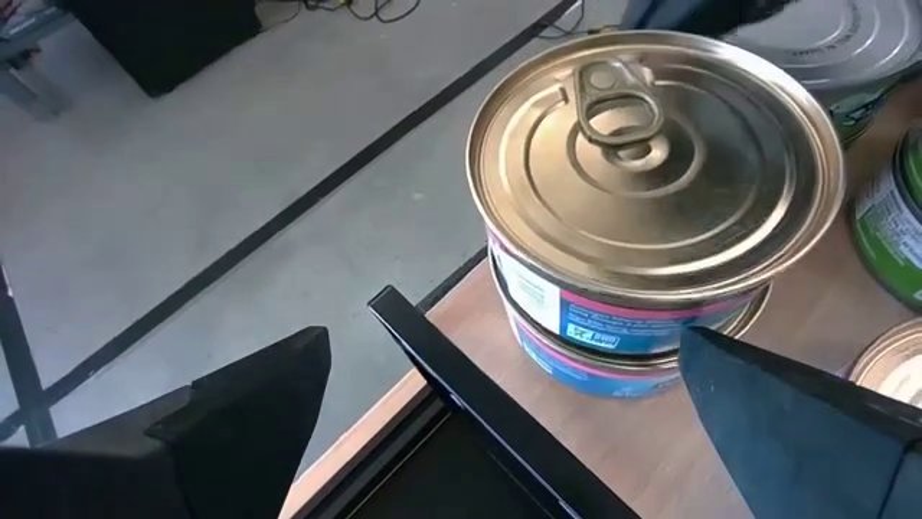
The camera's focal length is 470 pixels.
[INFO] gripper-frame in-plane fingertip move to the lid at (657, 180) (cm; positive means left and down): -3.7, -3.6
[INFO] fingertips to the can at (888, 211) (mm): 150
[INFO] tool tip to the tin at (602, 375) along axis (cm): 2.7
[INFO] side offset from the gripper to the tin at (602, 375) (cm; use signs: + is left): -3.2
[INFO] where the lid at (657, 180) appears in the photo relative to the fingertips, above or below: above
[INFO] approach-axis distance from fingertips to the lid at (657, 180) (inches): 0.7
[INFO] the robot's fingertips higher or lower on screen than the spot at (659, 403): higher
